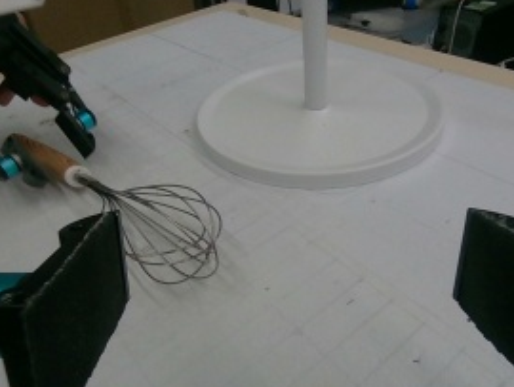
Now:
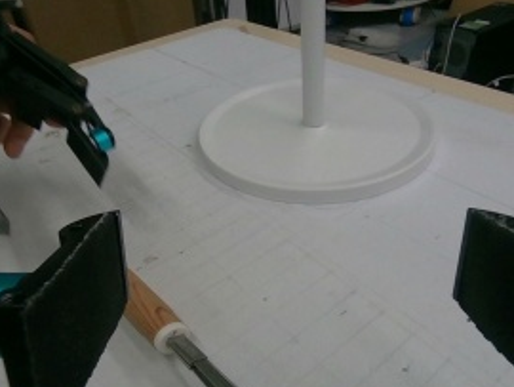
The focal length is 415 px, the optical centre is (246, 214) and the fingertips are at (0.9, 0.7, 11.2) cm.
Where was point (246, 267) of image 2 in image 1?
[247, 255]
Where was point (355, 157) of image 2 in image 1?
[359, 140]
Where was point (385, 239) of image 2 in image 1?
[393, 224]
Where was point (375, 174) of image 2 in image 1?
[382, 157]
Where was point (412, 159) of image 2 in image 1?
[420, 140]
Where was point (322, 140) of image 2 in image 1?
[325, 123]
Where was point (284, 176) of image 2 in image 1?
[286, 160]
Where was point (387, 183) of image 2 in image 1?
[394, 166]
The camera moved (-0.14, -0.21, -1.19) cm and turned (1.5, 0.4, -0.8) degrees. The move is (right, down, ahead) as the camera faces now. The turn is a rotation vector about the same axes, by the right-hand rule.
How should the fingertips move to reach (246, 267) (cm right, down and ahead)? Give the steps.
In image 1: (247, 255)
Lens distortion: small
Corrected for the turn = (247, 255) rotated by (-1.5, -0.4, 0.8) degrees = (243, 266)
Disparity in x = 243 − 246 = -3 px, too small to triangulate
Estimated depth ≈ 25.8 cm
Right of the camera = (x − centre x) × depth / focal length = (246 − 246) × 25.8 / 415 = 0.0 cm
Down from the camera = (y − centre y) × depth / focal length = (267 − 214) × 25.8 / 415 = 3.3 cm
From the fingertips = (right, down, depth) − fingertips = (0.0, 3.3, 25.8) − (0.9, 0.7, 11.2) = (-0.9, 2.6, 14.6) cm
Between the fingers? no
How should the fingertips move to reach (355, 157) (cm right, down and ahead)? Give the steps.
In image 1: (359, 140)
Lens distortion: small
Corrected for the turn = (359, 140) rotated by (-1.5, -0.4, 0.8) degrees = (356, 153)
Disparity in y = 153 − 157 = -4 px, too small to triangulate
Estimated depth ≈ 32.4 cm
Right of the camera = (x − centre x) × depth / focal length = (355 − 246) × 32.4 / 415 = 8.5 cm
Down from the camera = (y − centre y) × depth / focal length = (157 − 214) × 32.4 / 415 = -4.5 cm
From the fingertips = (right, down, depth) − fingertips = (8.5, -4.5, 32.4) − (0.9, 0.7, 11.2) = (7.6, -5.2, 21.2) cm
Between the fingers? no
